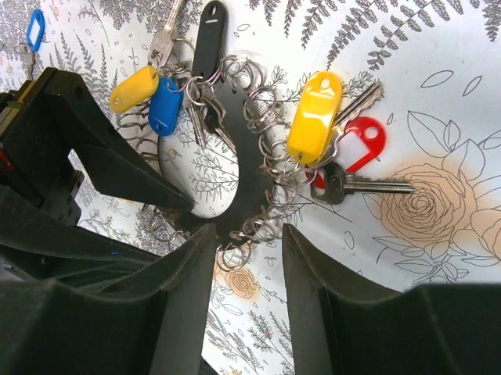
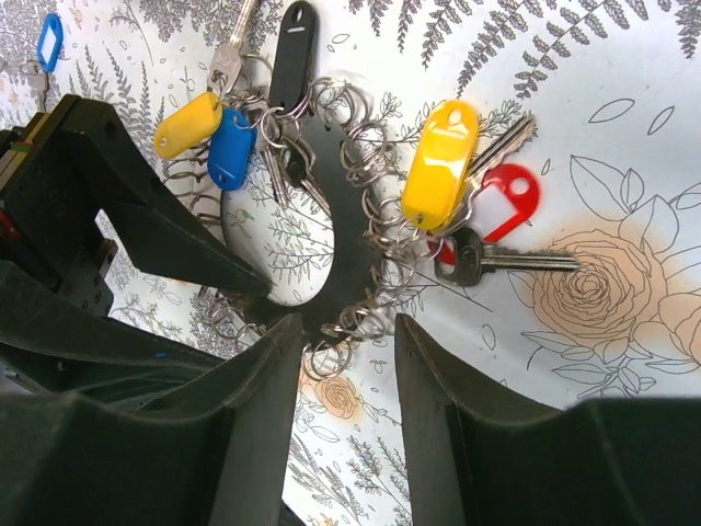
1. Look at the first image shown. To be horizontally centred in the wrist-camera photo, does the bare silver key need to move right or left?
left
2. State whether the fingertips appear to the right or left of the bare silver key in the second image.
left
